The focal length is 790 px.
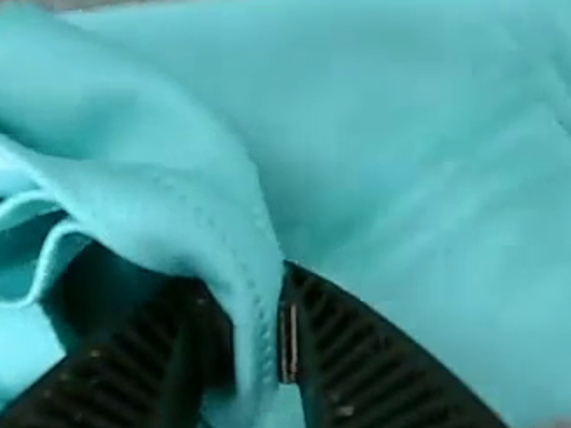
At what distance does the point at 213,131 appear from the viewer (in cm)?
14.0

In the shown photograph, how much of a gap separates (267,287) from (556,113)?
0.381 feet

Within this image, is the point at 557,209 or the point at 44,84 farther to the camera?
the point at 557,209

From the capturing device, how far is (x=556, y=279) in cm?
21.2

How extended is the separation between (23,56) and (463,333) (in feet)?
0.427

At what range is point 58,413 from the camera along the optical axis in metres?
0.094

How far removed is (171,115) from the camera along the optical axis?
14.0cm

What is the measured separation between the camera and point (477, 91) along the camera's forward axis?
0.200 meters

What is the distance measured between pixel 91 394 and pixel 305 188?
105 mm

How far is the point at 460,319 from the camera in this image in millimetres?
209

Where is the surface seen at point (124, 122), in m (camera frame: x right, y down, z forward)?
(-0.029, -0.016, 0.140)

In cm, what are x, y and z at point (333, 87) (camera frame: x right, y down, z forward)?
(1.2, -3.1, 19.2)

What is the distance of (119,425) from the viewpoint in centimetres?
9.4

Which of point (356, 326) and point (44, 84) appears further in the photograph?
point (44, 84)

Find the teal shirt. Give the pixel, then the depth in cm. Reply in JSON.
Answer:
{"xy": [479, 181], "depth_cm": 20.4}

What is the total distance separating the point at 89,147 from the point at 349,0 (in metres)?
0.083

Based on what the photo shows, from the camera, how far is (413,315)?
8.12 inches

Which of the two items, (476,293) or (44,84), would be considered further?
(476,293)
